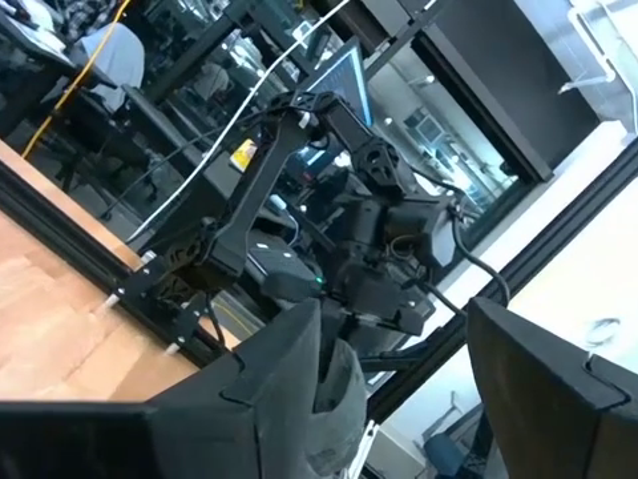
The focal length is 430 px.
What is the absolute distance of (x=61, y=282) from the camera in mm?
589

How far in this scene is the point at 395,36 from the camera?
3.526 m

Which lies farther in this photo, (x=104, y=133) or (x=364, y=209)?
(x=104, y=133)

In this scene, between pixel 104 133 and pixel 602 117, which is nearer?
pixel 104 133

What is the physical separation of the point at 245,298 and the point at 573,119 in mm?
3598

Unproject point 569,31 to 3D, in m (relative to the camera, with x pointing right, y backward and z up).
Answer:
(1.980, -3.272, 1.646)

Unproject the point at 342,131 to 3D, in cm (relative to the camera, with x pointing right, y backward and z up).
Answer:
(3.3, -59.7, 15.0)

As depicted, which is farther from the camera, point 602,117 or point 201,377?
point 602,117

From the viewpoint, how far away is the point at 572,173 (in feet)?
11.542

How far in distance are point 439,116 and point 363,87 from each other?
103.69 inches

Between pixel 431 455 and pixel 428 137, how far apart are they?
2.575 m

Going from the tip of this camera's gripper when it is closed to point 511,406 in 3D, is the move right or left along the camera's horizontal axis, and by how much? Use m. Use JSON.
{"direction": "right", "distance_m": 0.018}

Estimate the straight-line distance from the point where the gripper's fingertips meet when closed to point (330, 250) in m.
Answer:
0.399

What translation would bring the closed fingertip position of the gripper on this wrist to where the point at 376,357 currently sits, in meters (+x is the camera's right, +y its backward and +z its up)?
(0.081, -0.608, -0.178)

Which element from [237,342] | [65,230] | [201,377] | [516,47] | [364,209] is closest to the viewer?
[201,377]

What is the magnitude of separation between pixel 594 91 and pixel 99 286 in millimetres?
4089

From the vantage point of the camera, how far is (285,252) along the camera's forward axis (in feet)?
4.829

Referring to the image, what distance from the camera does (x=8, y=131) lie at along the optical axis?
2.042 metres

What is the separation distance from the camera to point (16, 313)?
1.593 feet

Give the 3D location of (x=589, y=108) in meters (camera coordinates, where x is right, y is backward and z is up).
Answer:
(2.320, -3.538, 1.124)

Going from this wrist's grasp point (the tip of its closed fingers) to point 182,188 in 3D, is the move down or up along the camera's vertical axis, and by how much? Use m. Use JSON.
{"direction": "up", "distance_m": 0.155}

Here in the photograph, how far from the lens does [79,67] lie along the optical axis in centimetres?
213.4

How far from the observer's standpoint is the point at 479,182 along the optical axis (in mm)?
3834

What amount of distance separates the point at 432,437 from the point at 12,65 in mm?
3746

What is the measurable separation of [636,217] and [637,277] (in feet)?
1.588

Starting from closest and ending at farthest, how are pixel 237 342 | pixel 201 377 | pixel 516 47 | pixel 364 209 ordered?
pixel 201 377 < pixel 364 209 < pixel 237 342 < pixel 516 47

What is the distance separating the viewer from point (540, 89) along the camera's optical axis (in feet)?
11.532
